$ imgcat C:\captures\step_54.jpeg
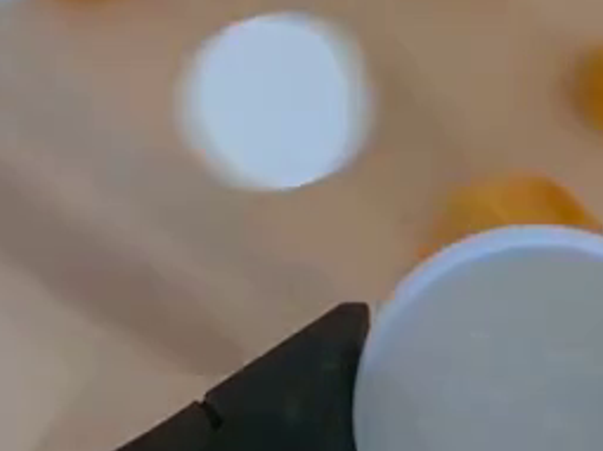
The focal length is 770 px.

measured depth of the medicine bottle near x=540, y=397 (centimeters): 8.5
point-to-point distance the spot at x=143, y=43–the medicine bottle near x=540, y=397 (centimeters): 21.9
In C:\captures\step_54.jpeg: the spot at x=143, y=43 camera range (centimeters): 27.2
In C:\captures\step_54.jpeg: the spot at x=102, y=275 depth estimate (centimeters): 32.8
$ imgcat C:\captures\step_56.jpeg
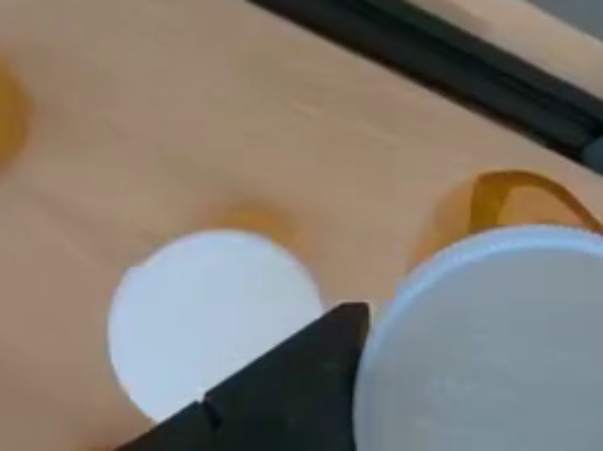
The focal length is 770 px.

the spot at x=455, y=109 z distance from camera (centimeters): 23.1
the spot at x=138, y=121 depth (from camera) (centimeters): 23.4
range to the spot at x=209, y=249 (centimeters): 17.0
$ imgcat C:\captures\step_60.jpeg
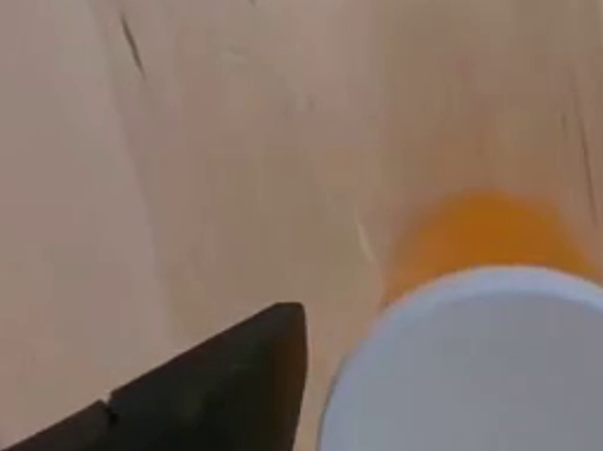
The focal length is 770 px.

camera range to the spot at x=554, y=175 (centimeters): 14.0
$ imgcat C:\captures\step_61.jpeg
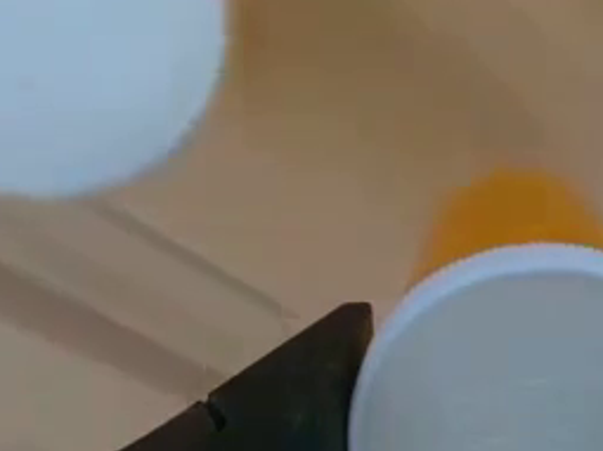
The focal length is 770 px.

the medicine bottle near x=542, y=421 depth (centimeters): 8.3
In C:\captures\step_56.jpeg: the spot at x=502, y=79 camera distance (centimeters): 25.3
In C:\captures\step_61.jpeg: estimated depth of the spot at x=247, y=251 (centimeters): 17.8
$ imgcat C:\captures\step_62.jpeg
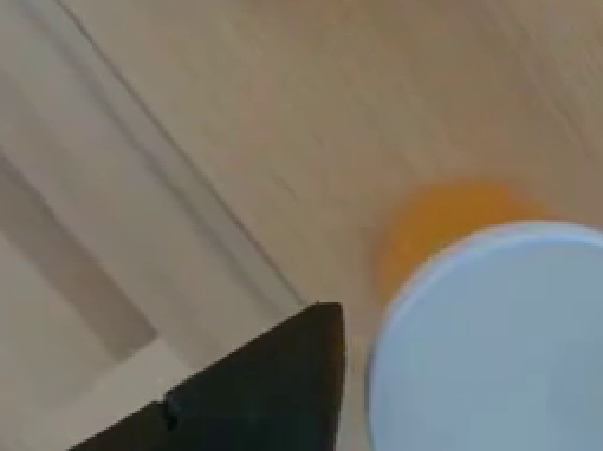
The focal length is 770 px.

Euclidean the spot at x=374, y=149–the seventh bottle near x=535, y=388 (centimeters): 7.3
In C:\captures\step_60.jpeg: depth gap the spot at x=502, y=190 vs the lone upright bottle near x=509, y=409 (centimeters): 5.9
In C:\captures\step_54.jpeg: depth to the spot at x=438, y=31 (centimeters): 26.7
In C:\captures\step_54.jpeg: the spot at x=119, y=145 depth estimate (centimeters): 32.1
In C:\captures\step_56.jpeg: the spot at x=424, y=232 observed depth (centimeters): 23.9
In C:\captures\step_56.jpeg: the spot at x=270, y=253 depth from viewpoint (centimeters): 17.0
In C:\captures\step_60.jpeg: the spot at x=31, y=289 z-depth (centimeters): 16.6
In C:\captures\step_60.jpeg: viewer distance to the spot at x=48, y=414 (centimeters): 17.2
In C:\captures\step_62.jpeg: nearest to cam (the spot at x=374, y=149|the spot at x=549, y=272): spot at x=549, y=272
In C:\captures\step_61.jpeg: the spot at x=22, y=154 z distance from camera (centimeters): 10.3
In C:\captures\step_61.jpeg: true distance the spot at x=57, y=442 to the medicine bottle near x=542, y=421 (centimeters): 19.2
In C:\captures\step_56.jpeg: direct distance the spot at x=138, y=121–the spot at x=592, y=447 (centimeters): 17.8
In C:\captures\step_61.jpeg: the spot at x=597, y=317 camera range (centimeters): 8.0
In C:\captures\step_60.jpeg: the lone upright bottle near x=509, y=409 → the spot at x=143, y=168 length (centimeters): 9.5
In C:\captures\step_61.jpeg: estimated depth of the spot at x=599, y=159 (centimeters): 16.6
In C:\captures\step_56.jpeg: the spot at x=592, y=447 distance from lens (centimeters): 8.4
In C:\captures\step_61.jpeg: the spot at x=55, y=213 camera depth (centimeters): 22.4
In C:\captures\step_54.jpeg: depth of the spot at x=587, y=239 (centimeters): 8.3
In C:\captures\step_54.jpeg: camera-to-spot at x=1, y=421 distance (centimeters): 33.7
